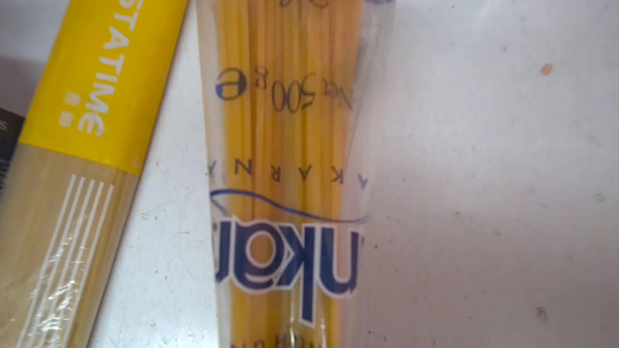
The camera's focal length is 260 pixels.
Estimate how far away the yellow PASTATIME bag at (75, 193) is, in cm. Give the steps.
Real size ≈ 7.9 cm
Endpoints: (8, 171), (128, 211)
Size in the image = sqrt((128 - 8)^2 + (211 - 171)^2) = 126 px
Distance = focal length * real size / size in the image = 260 * 7.9 / 126 = 16.3 cm
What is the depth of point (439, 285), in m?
0.149
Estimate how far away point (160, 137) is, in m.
0.181
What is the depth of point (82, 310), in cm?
15.7
